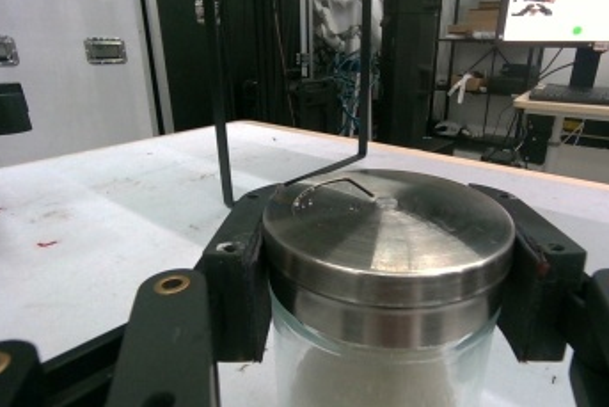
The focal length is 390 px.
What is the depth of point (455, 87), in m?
2.818
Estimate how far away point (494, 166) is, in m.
0.441
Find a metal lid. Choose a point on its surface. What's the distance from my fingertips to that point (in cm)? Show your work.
Where the fingertips would meet: at (369, 215), depth ≈ 11.2 cm
Metal lid: at (389, 240), depth ≈ 7.2 cm
Forward = object depth - fingertip depth = 7.2 - 11.2 = -4.0 cm
Right of the fingertips ≈ 0.1 cm
Down from the fingertips ≈ 0.2 cm
Total distance = √(forward² + right² + down²) = √((-4.0)² + 0.1² + 0.2²) = 4.0 cm
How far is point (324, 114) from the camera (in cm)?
214.2
